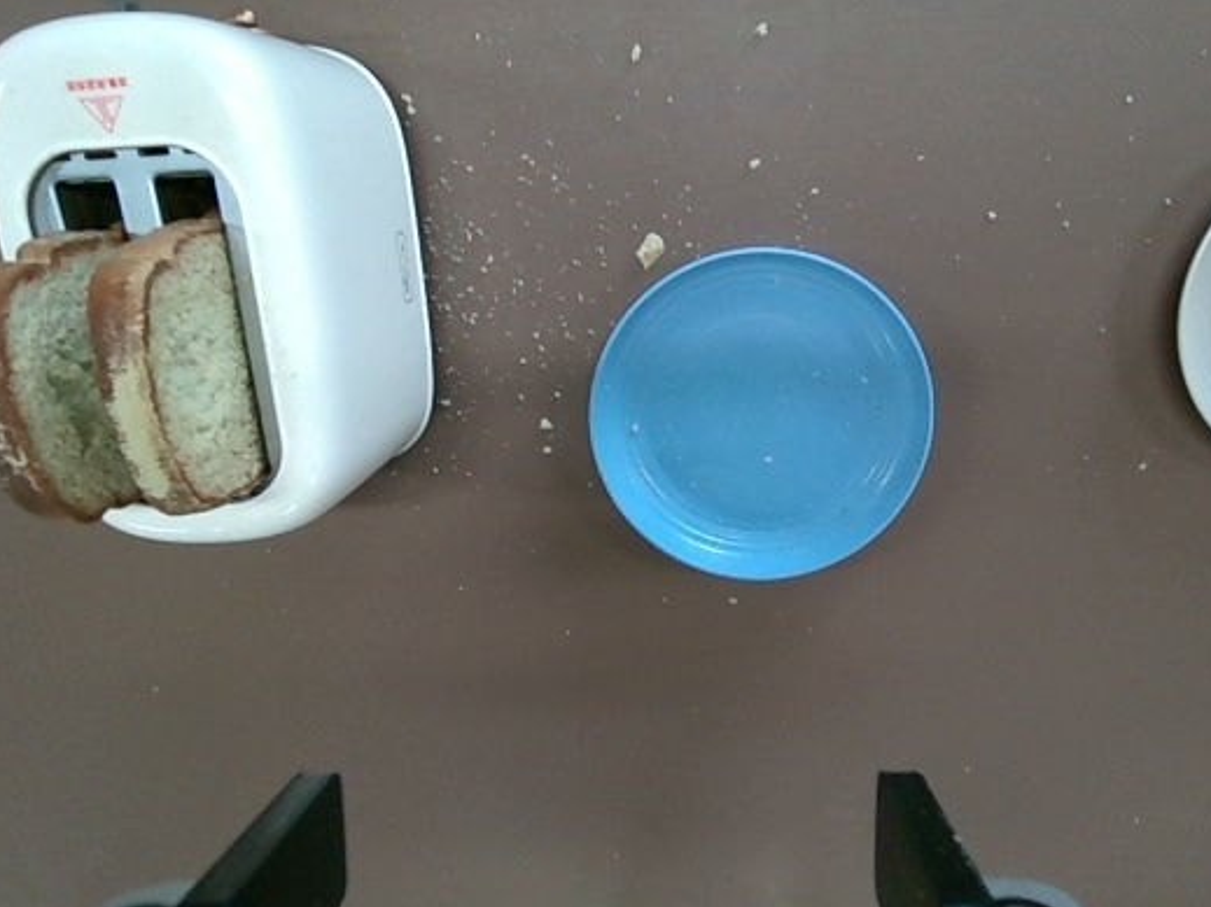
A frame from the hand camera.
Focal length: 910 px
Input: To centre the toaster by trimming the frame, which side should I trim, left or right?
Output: right
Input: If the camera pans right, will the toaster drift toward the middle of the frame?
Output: no
